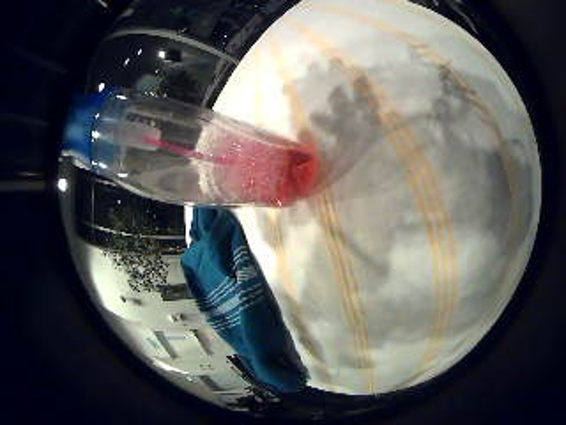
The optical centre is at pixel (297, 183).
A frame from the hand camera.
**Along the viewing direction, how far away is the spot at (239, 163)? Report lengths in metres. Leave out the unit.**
0.056

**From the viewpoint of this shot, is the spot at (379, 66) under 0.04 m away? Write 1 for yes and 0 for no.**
0

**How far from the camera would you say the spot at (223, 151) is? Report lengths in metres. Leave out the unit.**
0.050

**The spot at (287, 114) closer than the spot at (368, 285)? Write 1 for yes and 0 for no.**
0

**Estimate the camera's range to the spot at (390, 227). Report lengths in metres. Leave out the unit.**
0.069

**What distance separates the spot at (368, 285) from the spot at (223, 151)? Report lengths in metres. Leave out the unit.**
0.116

